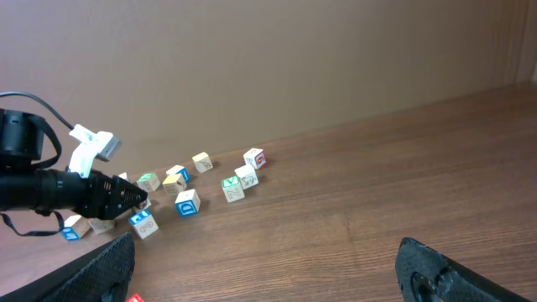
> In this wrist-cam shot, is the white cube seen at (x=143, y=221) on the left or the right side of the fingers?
Left
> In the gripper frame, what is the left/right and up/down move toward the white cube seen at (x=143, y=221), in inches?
Left: 7.6 in, then down: 8.1 in
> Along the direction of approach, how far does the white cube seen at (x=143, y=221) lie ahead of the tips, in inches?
About 10.5 in
